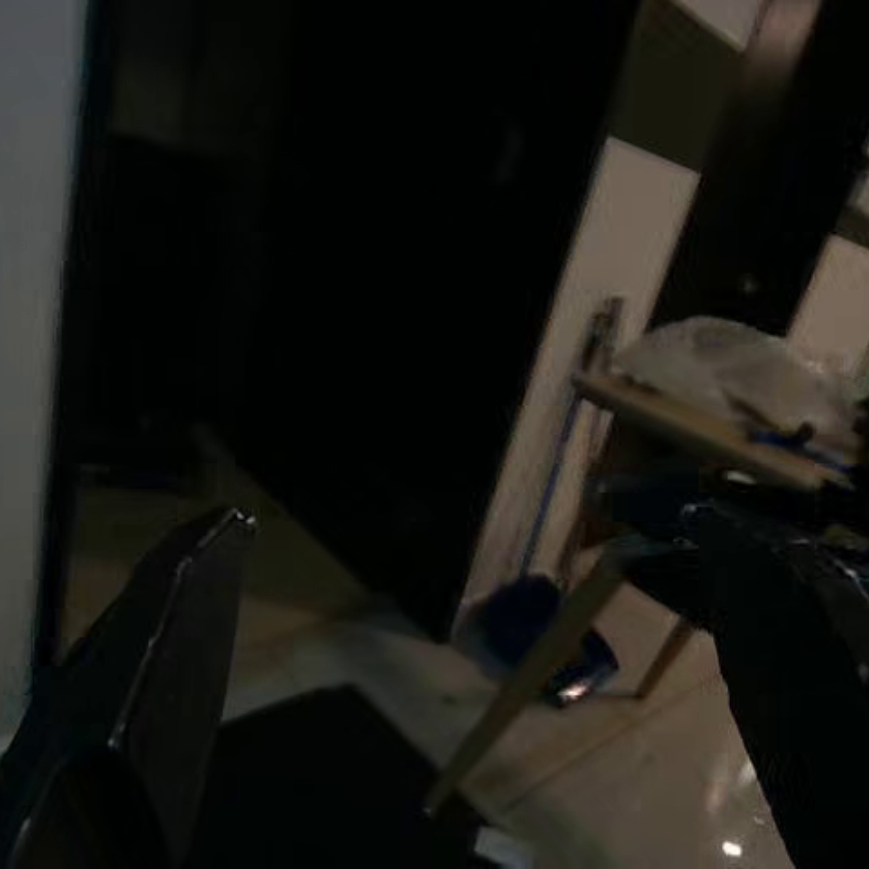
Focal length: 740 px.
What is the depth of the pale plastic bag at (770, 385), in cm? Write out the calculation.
Actual span ≈ 27.4 cm
Edge pixels: (645, 336), (853, 419)
Apparent span = √((853 - 645)² + (419 - 336)²) = 224 px
Distance from the camera = focal length × actual span / apparent span = 740 × 27.4 / 224 = 90.5 cm
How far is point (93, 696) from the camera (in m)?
0.068
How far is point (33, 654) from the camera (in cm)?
90.2
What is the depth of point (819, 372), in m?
0.932
